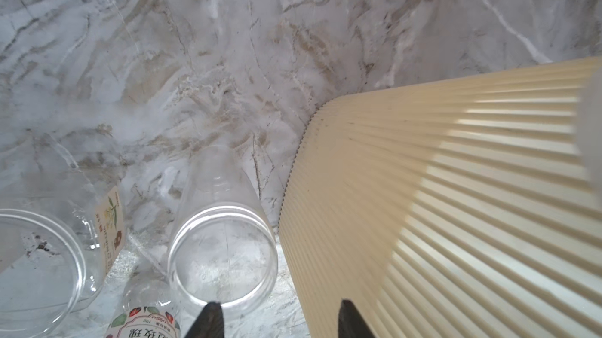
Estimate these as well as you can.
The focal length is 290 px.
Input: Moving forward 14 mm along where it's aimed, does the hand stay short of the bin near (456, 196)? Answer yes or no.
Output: Yes
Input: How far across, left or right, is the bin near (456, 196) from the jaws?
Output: Just about 68 mm right.
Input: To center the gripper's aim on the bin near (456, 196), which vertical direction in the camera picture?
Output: Go up to aim at the bin near (456, 196).
